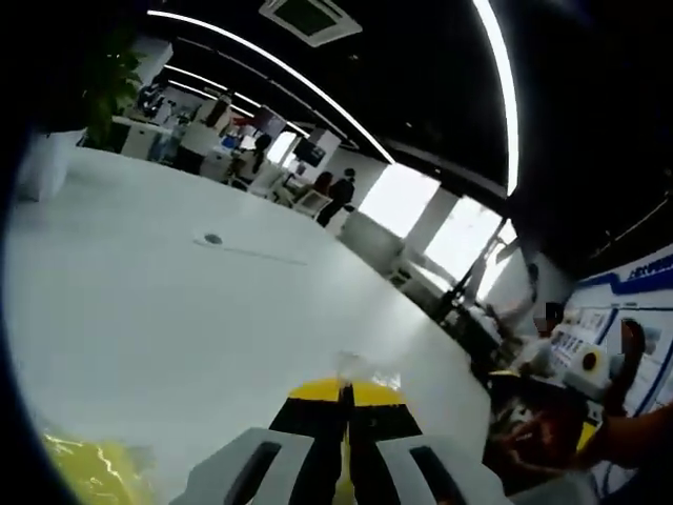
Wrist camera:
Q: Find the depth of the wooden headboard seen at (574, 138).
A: I'd need a view that shows the wooden headboard, and this one doesn't.
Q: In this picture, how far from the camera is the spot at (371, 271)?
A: about 89.8 centimeters
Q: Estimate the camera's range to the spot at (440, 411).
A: about 30.1 centimeters
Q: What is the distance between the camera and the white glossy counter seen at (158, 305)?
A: about 17.8 centimeters
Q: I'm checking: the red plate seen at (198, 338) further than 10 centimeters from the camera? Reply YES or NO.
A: I can't tell, because I don't see any red plate.
